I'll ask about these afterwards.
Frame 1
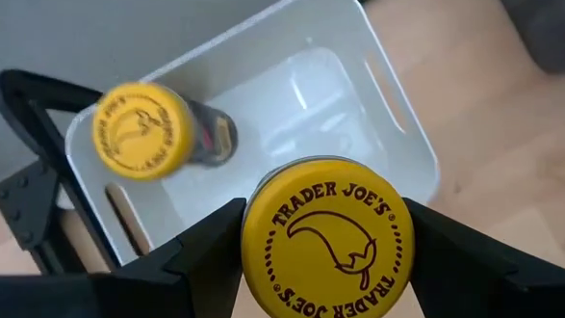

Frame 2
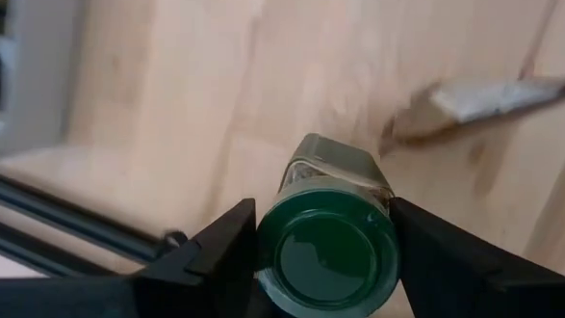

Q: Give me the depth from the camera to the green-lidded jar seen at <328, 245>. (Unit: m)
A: 0.084
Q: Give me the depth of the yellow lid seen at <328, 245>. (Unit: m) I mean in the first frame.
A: 0.080
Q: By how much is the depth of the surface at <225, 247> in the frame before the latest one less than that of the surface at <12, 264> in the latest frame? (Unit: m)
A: 0.234
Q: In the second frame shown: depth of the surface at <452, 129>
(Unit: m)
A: 0.216
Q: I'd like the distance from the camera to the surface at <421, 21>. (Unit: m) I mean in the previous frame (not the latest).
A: 0.243
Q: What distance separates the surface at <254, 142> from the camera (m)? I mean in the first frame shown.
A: 0.259
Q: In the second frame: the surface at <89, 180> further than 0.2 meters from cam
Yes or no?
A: Yes.
